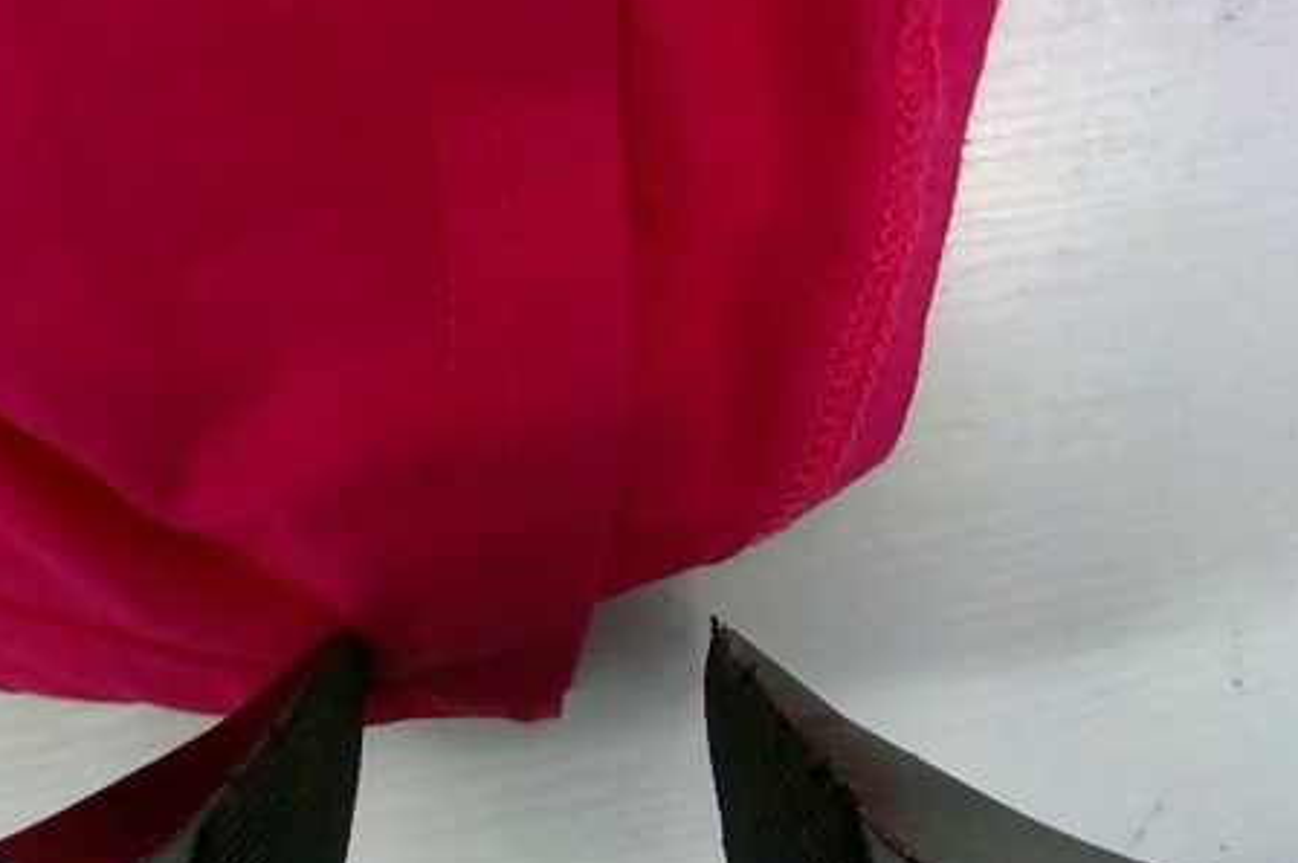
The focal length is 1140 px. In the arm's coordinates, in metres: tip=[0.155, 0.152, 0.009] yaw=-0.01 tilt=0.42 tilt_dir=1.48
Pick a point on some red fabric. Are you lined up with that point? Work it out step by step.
Red fabric: at (186, 233)
Going straight down, the gripper lands at: (537, 641)
Gap right in the image ≈ -0.036 m
Gap up in the image ≈ 0.056 m
Image right, in the arm's axes = (cos(yaw), sin(yaw)) = (cos(-0.01), sin(-0.01)) = (1.000, -0.010)
Image up, in the arm's axes = (-sin(yaw), cos(yaw)) = (0.010, 1.000)
Move = gap right * image right + gap up * image up = -0.036 * (1.000, -0.010) + 0.056 * (0.010, 1.000) = (-0.035, 0.056) m
Target = tip + move = (0.155, 0.152) + (-0.035, 0.056) = (0.120, 0.208) m
Distance to move = sqrt((-0.035)^2 + 0.056^2) = 0.066 m
Lined up (within 0.02 m)? 0.066 >= 0.02, so no
